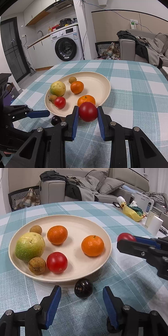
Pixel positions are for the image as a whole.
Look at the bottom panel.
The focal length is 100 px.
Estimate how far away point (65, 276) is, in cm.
14.7
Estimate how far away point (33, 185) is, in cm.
108.7
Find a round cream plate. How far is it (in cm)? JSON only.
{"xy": [100, 231], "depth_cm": 21.1}
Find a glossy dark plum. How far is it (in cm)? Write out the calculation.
Position in the image: (83, 288)
Opposite edges: (76, 296), (90, 281)
Size in pixels = √((90 - 76)² + (296 - 281)²) = 21 px
Actual size ≈ 2.6 cm
Distance = focal length × actual size / size in pixels = 100 × 2.6 / 21 = 12.4 cm
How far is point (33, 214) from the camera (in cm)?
30.1
